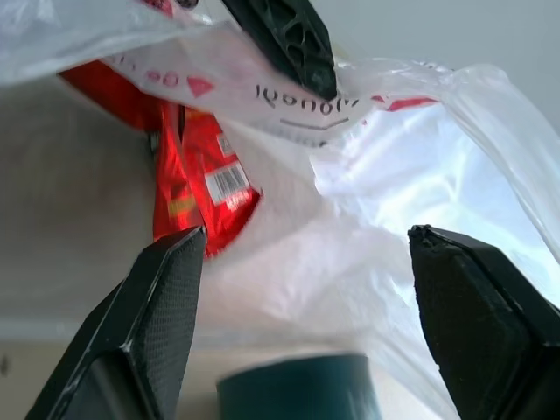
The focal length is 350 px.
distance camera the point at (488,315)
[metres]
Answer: 0.064 m
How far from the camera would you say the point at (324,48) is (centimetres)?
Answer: 13.0 cm
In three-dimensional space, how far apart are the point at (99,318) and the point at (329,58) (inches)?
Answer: 4.6 in
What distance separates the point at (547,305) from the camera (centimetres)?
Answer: 6.1 cm
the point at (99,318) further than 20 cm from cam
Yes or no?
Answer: no
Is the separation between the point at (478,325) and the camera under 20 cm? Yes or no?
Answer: yes
